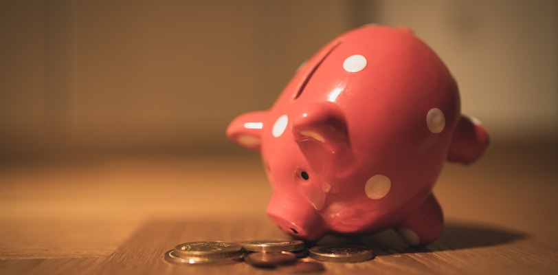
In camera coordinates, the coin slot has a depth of 33.7 cm.
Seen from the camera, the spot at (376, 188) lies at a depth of 31.5 cm.
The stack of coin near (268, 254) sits 30.8 cm from the camera.
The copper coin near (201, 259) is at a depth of 30.2 cm.
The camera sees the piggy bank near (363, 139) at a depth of 31.1 cm.
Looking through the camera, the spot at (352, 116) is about 31.2 cm away.
